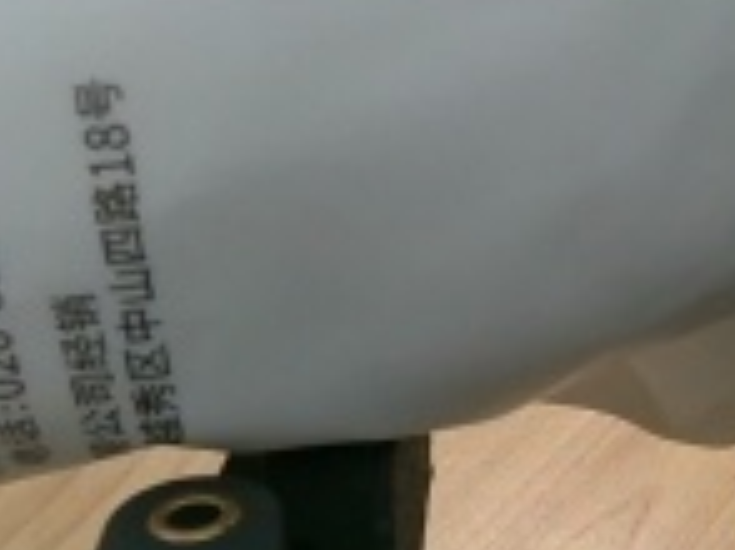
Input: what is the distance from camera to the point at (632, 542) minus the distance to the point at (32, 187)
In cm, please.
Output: 14.0
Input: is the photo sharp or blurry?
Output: it's fairly blurry and low-res, with soft edges all over.
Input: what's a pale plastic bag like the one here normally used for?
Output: holding or packaging goods
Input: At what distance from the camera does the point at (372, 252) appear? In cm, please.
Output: 6.7
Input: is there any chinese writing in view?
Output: yes, there is
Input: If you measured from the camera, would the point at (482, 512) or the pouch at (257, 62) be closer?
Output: pouch at (257, 62)
